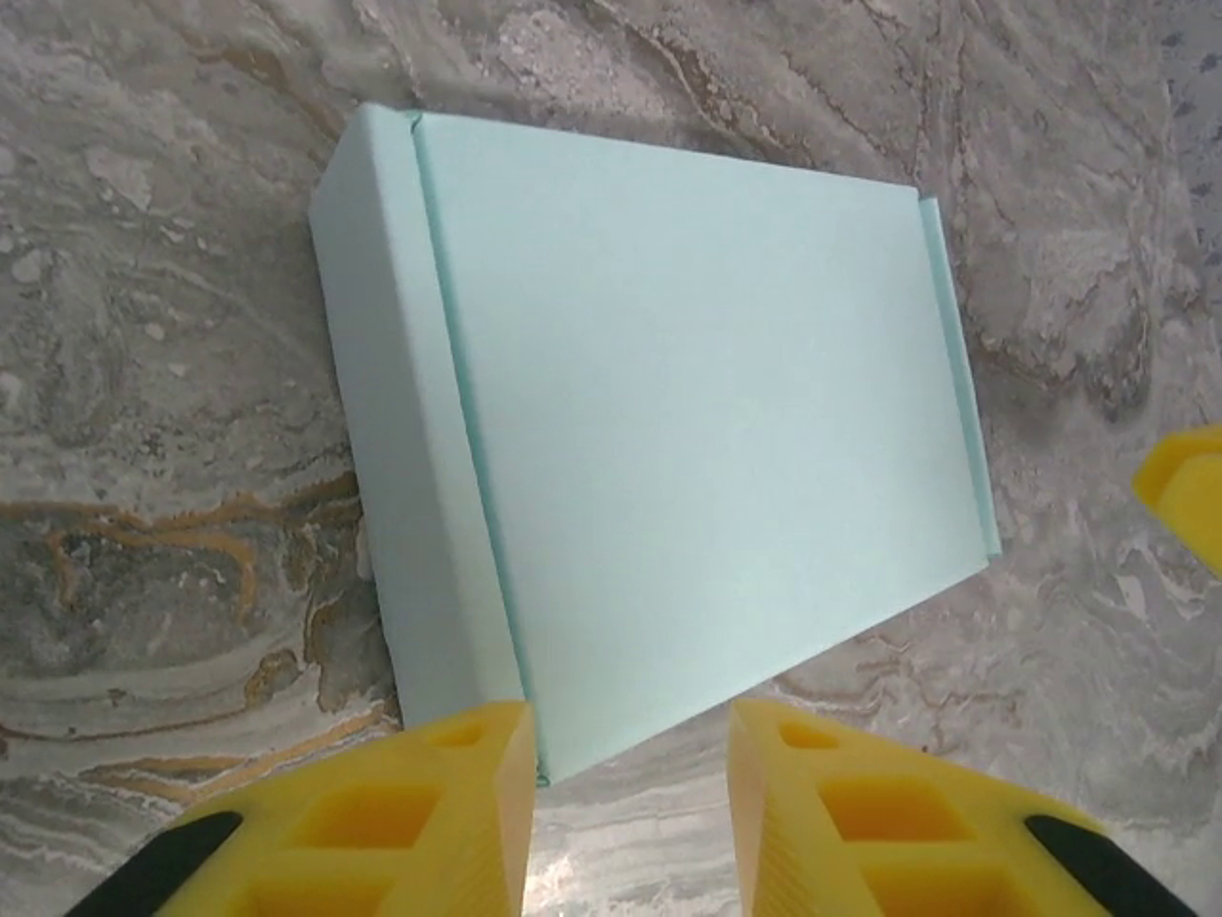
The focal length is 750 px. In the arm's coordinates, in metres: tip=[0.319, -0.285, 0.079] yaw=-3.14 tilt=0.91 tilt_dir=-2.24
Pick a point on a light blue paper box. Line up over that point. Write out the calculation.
Light blue paper box: pixel (655, 386)
Going straight down, the gripper lands at: (540, 724)
Gap right in the image ≈ 0.020 m
Gap up in the image ≈ 0.054 m
Image right, in the arm's axes = (cos(yaw), sin(yaw)) = (cos(-3.14), sin(-3.14)) = (-1.000, -0.002)
Image up, in the arm's axes = (-sin(yaw), cos(yaw)) = (0.002, -1.000)
Move = gap right * image right + gap up * image up = 0.020 * (-1.000, -0.002) + 0.054 * (0.002, -1.000) = (-0.020, -0.054) m
Target = tip + move = (0.319, -0.285) + (-0.020, -0.054) = (0.299, -0.339) m
Distance to move = sqrt((-0.020)^2 + (-0.054)^2) = 0.058 m
Lined up before the move (within 0.02 m)? 0.058 >= 0.02, so no
